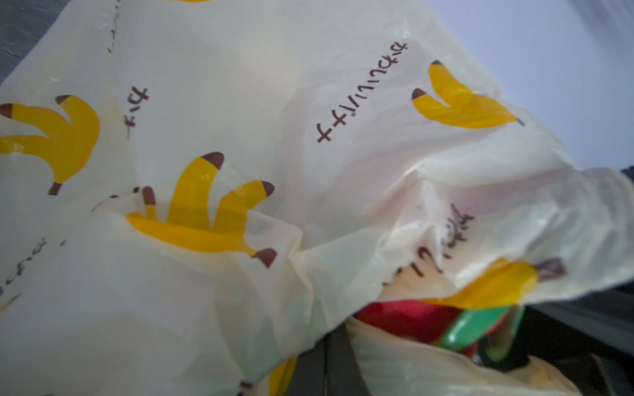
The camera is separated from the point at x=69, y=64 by 0.17 meters.
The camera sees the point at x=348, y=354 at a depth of 0.07 meters.
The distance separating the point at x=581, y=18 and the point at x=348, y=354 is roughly 0.68 meters.
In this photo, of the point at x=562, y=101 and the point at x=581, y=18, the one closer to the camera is the point at x=581, y=18.
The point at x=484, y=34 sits 0.47 meters from the camera.
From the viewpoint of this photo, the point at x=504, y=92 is 0.54 meters away.
